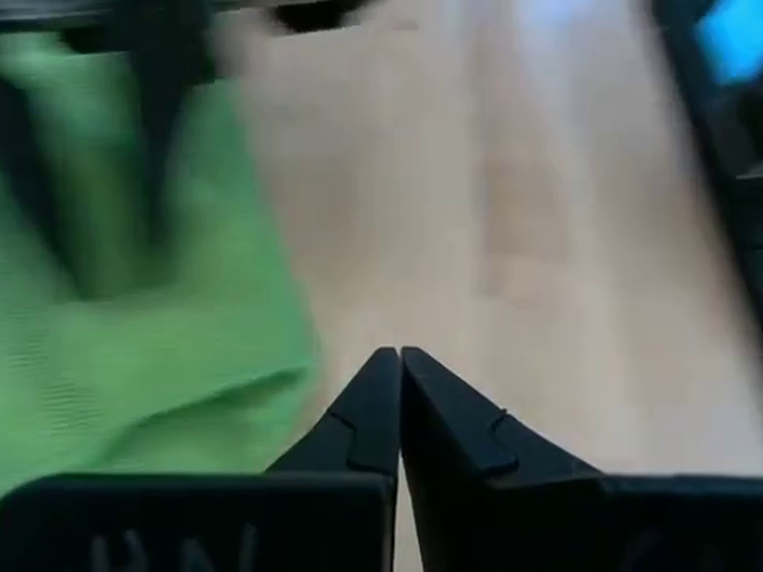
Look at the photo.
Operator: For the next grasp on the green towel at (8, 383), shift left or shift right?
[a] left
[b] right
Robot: a
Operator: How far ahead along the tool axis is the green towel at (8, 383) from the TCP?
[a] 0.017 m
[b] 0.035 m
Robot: b
